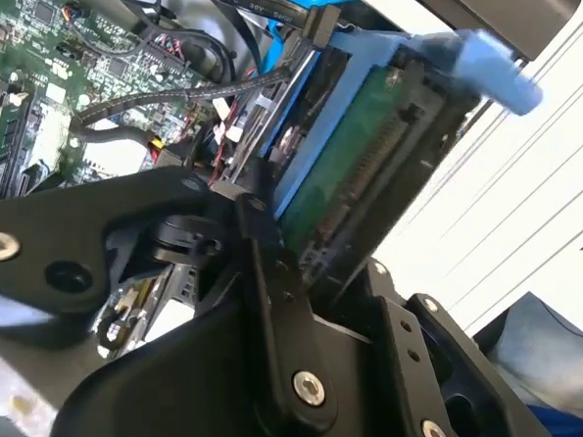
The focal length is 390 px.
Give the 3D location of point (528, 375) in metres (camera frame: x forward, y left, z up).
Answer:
(0.776, -0.470, -0.312)

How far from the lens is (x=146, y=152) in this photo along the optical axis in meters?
0.326

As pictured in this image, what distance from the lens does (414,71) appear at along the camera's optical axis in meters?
0.096

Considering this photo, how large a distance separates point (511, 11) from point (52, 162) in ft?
1.146

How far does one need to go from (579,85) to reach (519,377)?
669 mm

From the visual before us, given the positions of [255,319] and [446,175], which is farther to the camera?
[446,175]

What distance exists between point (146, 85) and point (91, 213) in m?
0.256

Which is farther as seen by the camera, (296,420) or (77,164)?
(77,164)

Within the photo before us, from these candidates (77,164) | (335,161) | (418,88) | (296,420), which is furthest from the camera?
(77,164)

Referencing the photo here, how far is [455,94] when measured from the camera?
0.298 feet

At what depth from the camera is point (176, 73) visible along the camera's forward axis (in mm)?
296

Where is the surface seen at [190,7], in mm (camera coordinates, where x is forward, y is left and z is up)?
(283, 75, 157)

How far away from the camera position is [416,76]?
94 mm

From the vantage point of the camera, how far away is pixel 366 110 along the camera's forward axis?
110mm

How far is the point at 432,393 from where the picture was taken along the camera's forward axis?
0.082 m

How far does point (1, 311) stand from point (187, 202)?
50 millimetres

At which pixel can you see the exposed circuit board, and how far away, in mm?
(348,168), 107 mm

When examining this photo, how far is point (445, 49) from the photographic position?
3.47 inches
